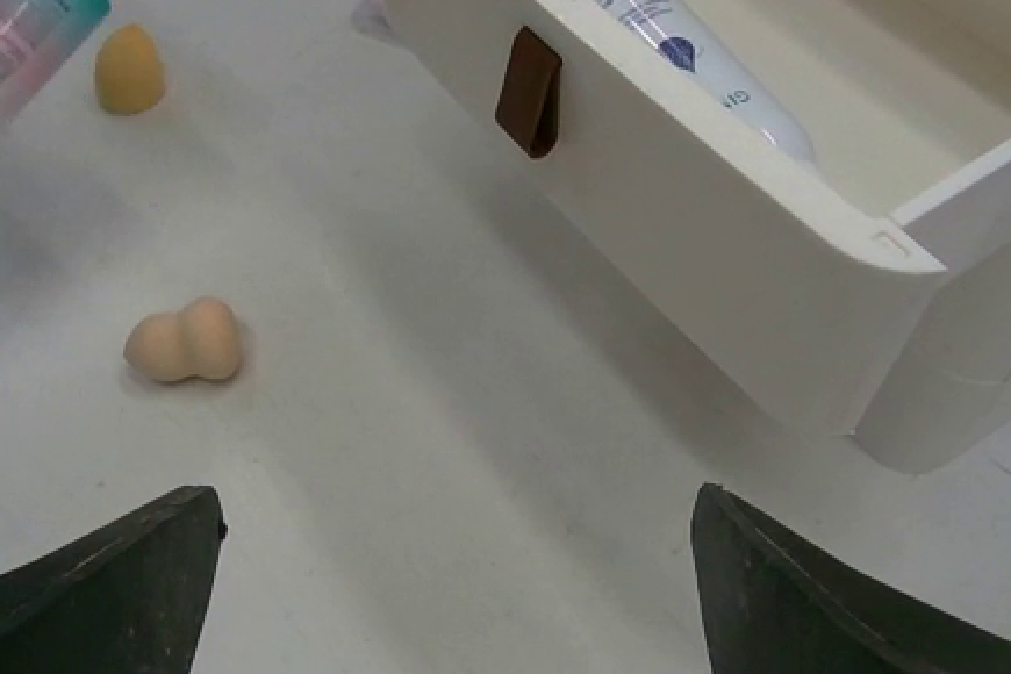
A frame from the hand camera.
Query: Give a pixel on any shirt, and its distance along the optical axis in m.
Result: Not in the image.
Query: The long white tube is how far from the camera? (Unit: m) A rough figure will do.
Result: Approx. 0.29 meters.
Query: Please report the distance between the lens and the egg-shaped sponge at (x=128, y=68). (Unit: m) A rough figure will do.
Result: Approx. 0.55 meters.
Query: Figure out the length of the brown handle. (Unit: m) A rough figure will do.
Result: Approx. 0.03 meters.
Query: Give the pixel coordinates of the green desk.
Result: Not in view.
